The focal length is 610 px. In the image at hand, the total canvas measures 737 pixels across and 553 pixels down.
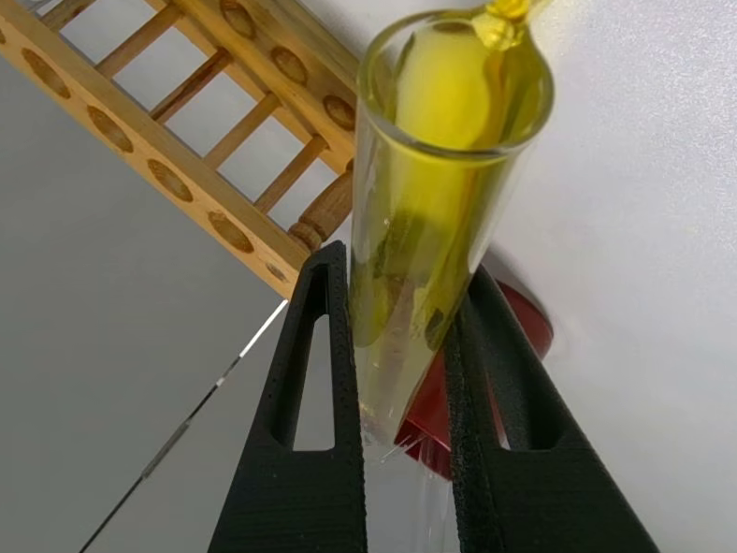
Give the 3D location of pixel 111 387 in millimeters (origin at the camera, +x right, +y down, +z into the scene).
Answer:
(-175, 76, 402)

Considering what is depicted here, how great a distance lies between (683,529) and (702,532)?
17 mm

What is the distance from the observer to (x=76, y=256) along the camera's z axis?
1.328 feet

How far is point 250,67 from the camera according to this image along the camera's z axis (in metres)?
0.272

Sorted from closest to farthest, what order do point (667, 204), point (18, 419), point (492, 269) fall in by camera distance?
point (667, 204)
point (492, 269)
point (18, 419)

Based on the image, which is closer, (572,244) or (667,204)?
(667,204)

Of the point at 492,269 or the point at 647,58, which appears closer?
the point at 647,58

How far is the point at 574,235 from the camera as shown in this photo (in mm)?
254

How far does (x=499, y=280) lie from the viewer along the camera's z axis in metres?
0.321

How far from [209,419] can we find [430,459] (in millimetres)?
168

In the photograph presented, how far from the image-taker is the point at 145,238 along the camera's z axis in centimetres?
42.3

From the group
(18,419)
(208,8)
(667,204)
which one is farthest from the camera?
(18,419)

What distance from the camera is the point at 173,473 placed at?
1.339 ft

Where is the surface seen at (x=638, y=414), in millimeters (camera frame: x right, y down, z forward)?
(151, 78, 344)

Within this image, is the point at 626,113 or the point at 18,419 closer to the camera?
the point at 626,113

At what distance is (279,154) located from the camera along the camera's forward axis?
36.1 centimetres

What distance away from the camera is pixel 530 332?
1.034ft

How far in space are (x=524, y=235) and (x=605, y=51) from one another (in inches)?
4.17

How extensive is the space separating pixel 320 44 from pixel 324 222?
2.82 inches

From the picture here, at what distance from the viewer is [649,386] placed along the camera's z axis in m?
0.313

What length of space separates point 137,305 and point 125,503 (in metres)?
0.134

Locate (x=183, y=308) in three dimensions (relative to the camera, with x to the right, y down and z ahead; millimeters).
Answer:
(-132, 23, 425)

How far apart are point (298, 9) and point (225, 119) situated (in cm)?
13.6
